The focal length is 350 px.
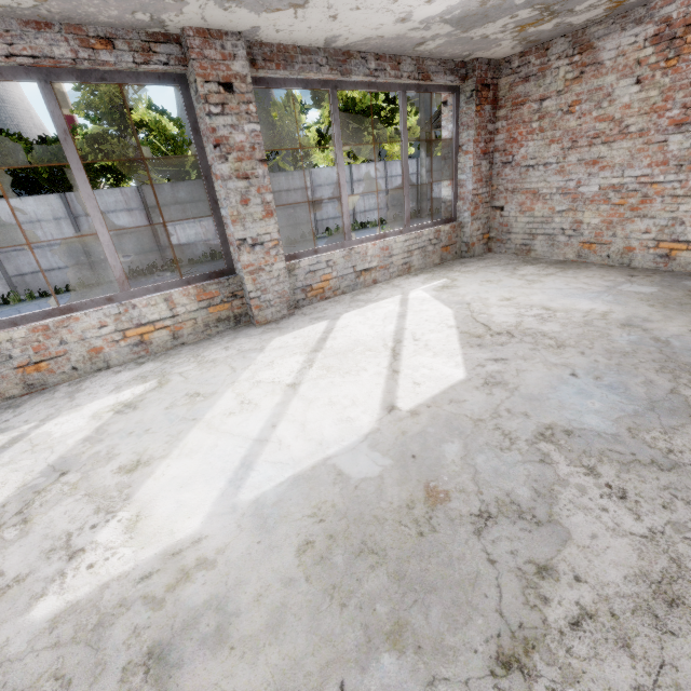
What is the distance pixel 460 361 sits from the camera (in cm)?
329

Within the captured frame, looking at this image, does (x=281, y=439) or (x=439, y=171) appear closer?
(x=281, y=439)

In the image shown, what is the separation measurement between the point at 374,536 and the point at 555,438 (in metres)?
1.36

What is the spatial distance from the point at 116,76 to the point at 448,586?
197 inches

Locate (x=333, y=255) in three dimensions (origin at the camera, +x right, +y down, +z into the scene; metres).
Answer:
(-0.19, -1.39, 5.32)

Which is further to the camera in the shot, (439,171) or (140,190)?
(439,171)

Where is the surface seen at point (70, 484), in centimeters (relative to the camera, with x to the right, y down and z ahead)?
(-189, 96, 238)

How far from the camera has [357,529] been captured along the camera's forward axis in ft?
5.99

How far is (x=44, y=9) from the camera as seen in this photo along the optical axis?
9.29 feet

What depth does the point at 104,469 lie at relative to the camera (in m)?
2.48

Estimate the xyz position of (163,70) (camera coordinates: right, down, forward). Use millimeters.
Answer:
(-1888, -2852, 3586)

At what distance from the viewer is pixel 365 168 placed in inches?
858

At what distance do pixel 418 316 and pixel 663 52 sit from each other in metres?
4.44

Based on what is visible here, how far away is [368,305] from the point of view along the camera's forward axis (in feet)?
16.5

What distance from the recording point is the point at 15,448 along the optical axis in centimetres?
283

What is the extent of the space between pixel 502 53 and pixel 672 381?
5699mm

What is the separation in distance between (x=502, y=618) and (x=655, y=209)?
5859mm

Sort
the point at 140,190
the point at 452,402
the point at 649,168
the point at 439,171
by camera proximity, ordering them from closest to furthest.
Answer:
the point at 452,402, the point at 649,168, the point at 140,190, the point at 439,171

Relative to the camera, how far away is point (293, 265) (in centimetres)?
498

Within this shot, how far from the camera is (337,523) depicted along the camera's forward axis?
1.87 meters

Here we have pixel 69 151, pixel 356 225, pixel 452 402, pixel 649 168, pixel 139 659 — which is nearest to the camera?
pixel 139 659

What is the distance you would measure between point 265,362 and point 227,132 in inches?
102

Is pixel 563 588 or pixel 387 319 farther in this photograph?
pixel 387 319
